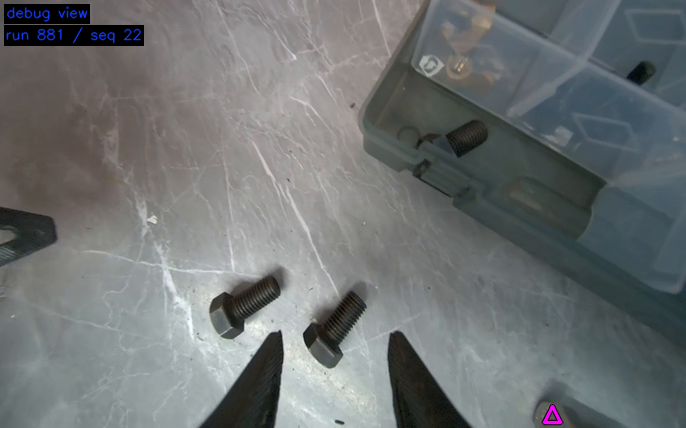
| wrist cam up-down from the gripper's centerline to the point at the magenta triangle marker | down by 76 mm |
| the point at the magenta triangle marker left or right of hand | right |
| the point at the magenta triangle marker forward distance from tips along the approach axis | 11 mm |
